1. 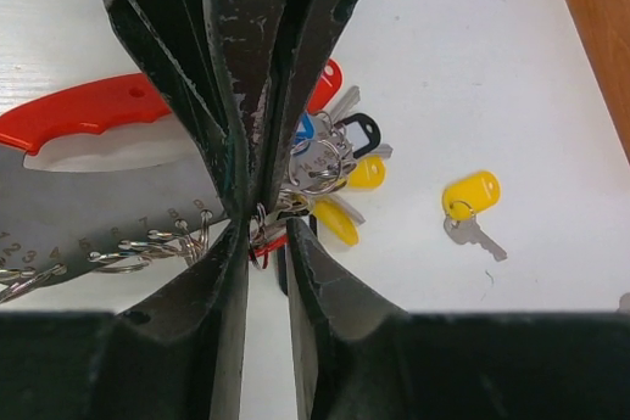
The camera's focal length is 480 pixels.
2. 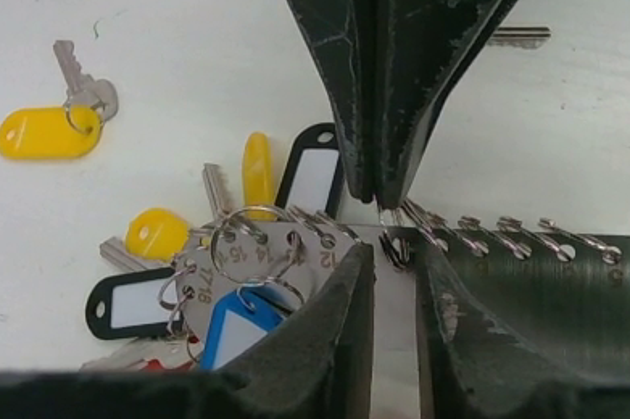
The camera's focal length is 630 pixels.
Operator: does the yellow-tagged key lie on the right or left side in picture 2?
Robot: left
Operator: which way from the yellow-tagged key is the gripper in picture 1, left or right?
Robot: left
